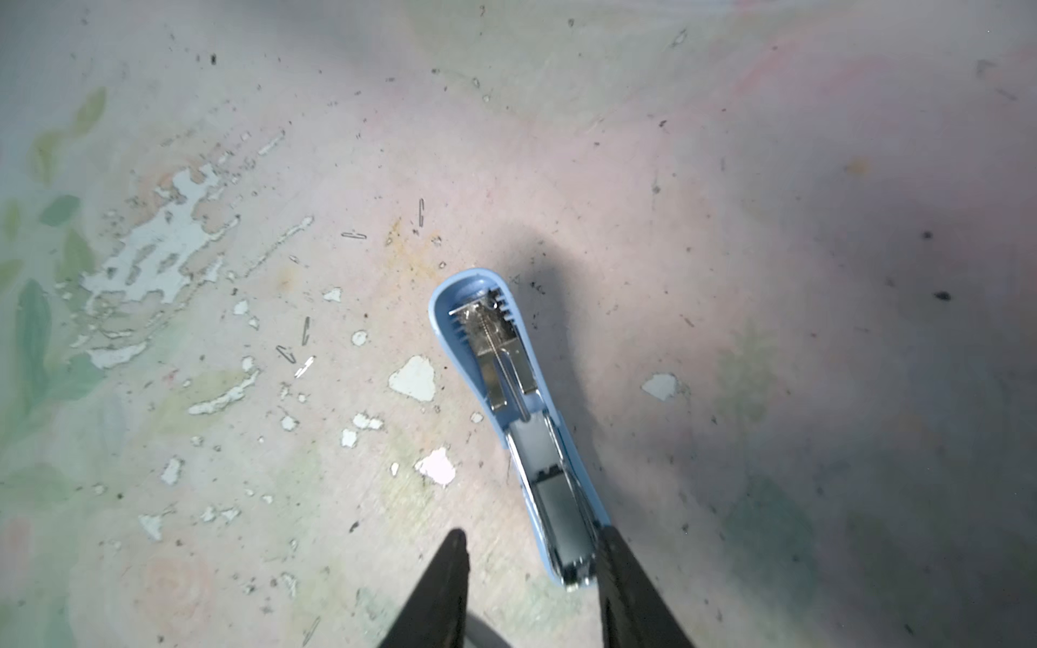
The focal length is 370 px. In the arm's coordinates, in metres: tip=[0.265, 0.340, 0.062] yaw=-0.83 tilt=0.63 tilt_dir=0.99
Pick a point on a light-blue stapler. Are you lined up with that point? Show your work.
Light-blue stapler: at (522, 416)
Going straight down, the gripper lands at: (546, 496)
Error right in the picture ≈ -0.006 m
Error up in the picture ≈ 0.029 m
Picture right, in the arm's axes = (cos(yaw), sin(yaw)) = (cos(-0.83), sin(-0.83)) = (0.675, -0.738)
Picture up, in the arm's axes = (-sin(yaw), cos(yaw)) = (0.738, 0.675)
Move = error right × picture right + error up × picture up = -0.006 × (0.675, -0.738) + 0.029 × (0.738, 0.675) = (0.017, 0.024) m
Goal = tip + move = (0.265, 0.340) + (0.017, 0.024) = (0.282, 0.364) m
Length of the move = √(0.017² + 0.024²) = 0.029 m
Lined up (within 0.02 m)? 0.029 ≥ 0.02, so no
